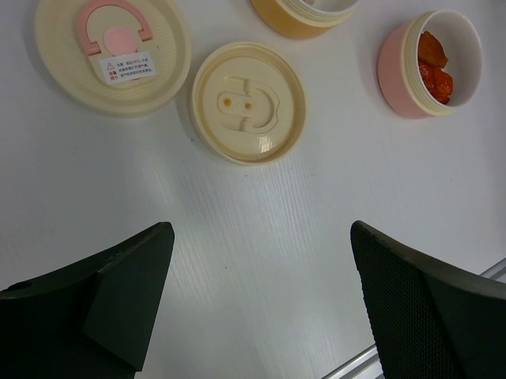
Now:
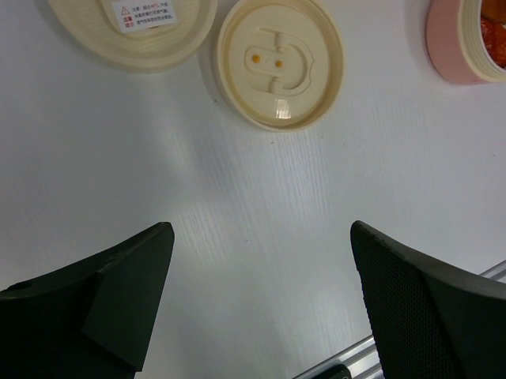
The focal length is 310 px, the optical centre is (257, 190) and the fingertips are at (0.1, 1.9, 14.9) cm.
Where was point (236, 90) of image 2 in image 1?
[211, 130]
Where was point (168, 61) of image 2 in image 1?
[148, 107]
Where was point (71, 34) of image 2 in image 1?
[62, 86]
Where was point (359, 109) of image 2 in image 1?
[323, 143]
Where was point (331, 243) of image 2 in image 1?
[308, 268]
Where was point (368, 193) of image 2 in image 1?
[338, 219]
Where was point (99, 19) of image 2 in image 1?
[87, 73]
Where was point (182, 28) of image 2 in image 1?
[160, 79]
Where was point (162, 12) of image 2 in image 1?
[143, 66]
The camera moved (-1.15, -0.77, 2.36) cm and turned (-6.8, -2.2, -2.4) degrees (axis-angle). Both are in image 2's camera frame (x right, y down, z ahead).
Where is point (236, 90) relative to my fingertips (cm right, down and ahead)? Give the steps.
In image 1: (211, 130)
Lens distortion: small
With the camera's turn undone = (211, 130) rotated by (6.8, 2.2, 2.4) degrees = (225, 89)
Shift in x = 225 - 236 = -11 px
Pixels from centre = 225 - 257 = -32 px
Depth = (focal length × move right - pixels from centre × move ahead) / shift = (310 × (-1.15) - (-32) × 2.36) / (-11) = (-356.5 - (-75.52)) / (-11) = -280.98 / (-11) = 25.5 cm
Right of the camera = (x - centre x) × depth / focal length = (236 - 257) × 25.5 / 310 = -1.7 cm
Down from the camera = (y - centre y) × depth / focal length = (90 - 190) × 25.5 / 310 = -8.2 cm
Offset = (right, down, depth) - fingertips = (-1.7, -8.2, 25.5) - (0.1, 1.9, 14.9) = (-1.8, -10.1, 10.6) cm
Between the fingers? no
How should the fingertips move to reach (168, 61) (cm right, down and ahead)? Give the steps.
In image 1: (148, 107)
Lens distortion: small
With the camera's turn undone = (148, 107) rotated by (6.8, 2.2, 2.4) degrees = (162, 63)
Shift in x = 162 - 168 = -6 px, too small to triangulate
Estimated depth ≈ 22.7 cm
Right of the camera = (x - centre x) × depth / focal length = (168 - 257) × 22.7 / 310 = -6.5 cm
Down from the camera = (y - centre y) × depth / focal length = (61 - 190) × 22.7 / 310 = -9.4 cm
Offset = (right, down, depth) - fingertips = (-6.5, -9.4, 22.7) - (0.1, 1.9, 14.9) = (-6.6, -11.3, 7.8) cm
Between the fingers? no
